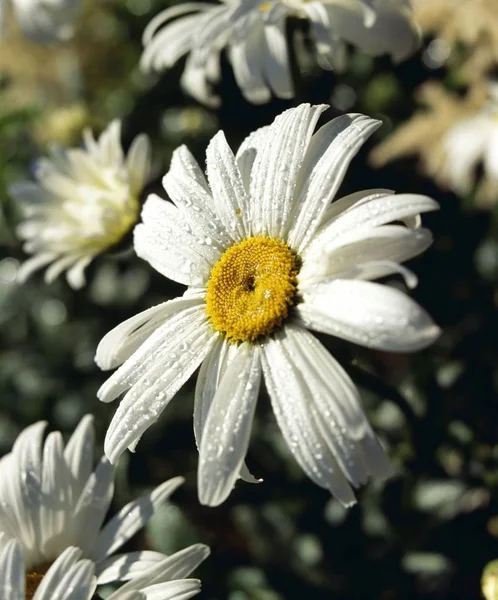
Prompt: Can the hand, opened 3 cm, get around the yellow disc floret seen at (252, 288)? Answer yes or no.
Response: yes

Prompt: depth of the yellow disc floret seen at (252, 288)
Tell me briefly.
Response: That's 22.1 cm.

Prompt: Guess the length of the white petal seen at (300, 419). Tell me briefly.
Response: 3.0 cm.

